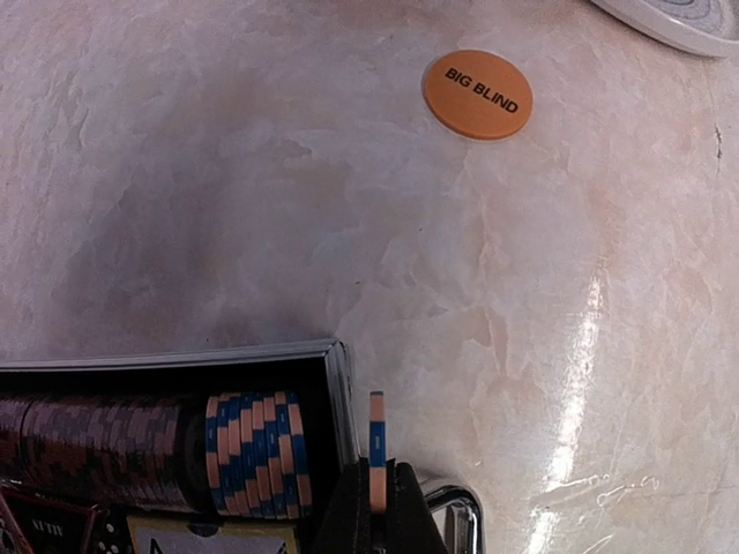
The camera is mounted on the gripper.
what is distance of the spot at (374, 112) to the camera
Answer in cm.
16.4
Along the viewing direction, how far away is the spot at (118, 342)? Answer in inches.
5.9
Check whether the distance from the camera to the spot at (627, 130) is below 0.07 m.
No
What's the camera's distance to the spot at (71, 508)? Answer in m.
0.104
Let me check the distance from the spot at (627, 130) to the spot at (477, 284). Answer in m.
0.110
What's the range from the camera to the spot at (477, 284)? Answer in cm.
14.7
